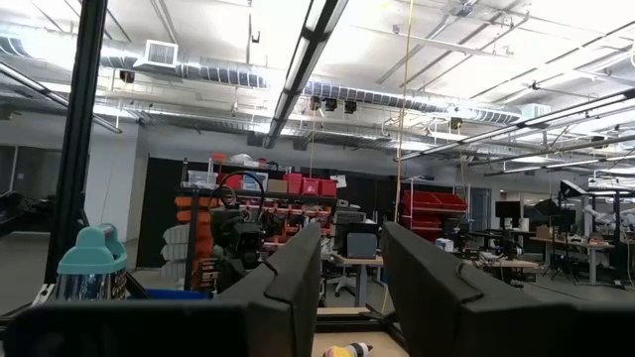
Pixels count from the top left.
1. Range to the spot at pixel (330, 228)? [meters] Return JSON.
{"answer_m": 2.490}
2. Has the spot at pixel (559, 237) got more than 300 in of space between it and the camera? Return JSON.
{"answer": false}
